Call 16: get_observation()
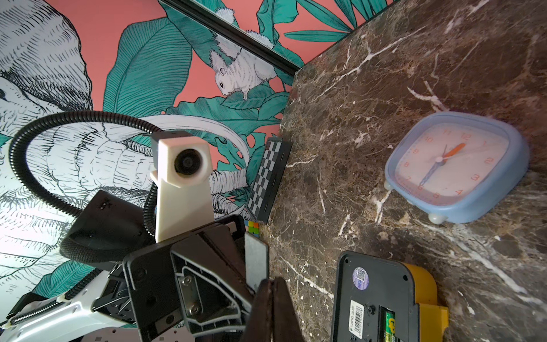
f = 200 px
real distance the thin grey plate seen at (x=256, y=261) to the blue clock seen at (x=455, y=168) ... 0.206 m
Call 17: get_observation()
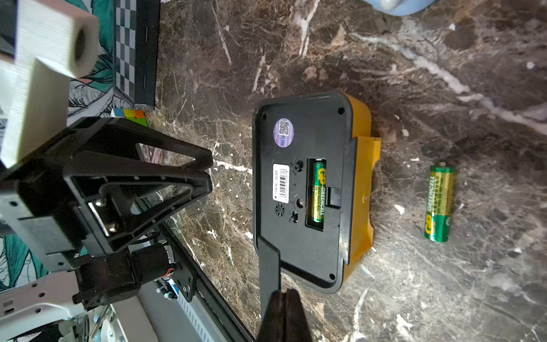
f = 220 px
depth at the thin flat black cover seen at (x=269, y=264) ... 0.098 m
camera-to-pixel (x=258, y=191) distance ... 0.215 m
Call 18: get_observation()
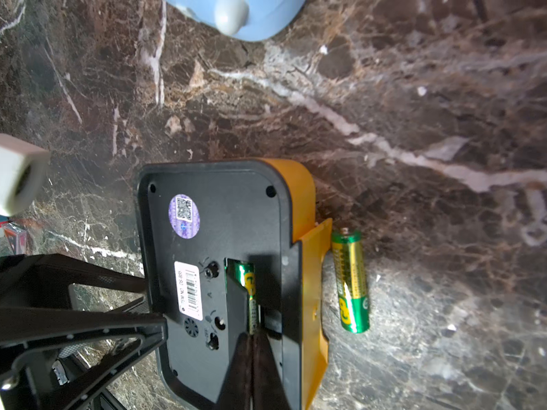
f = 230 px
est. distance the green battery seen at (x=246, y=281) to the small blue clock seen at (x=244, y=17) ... 0.104 m
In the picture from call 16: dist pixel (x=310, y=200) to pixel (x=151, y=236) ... 0.310 m
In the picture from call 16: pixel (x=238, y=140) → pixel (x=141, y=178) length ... 0.338 m
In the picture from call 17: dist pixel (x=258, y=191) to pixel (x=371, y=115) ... 0.119 m
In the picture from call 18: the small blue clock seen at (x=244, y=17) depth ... 0.092 m
